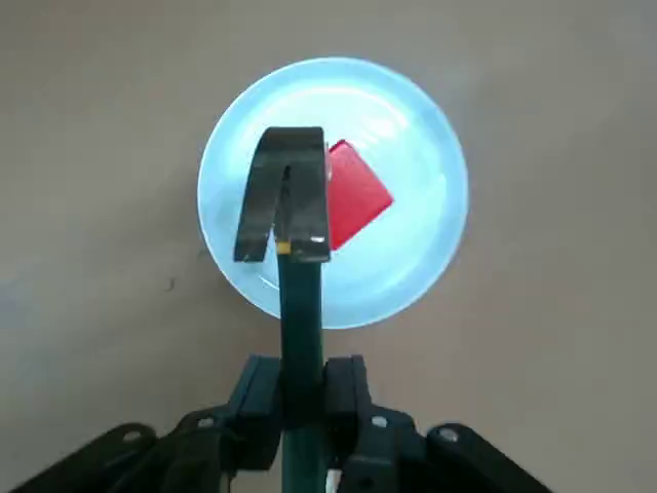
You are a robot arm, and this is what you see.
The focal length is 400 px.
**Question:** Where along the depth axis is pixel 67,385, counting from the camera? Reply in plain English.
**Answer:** Pixel 67,385 sits 30.3 centimeters from the camera.

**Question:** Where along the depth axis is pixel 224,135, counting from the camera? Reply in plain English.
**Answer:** Pixel 224,135 sits 26.1 centimeters from the camera.

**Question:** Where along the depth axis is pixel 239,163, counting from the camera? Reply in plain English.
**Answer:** Pixel 239,163 sits 27.5 centimeters from the camera.

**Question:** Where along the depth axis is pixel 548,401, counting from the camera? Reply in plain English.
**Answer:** Pixel 548,401 sits 33.6 centimeters from the camera.

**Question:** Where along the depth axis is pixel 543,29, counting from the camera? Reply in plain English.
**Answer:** Pixel 543,29 sits 28.0 centimeters from the camera.

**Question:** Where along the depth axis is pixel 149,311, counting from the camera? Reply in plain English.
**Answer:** Pixel 149,311 sits 29.8 centimeters from the camera.

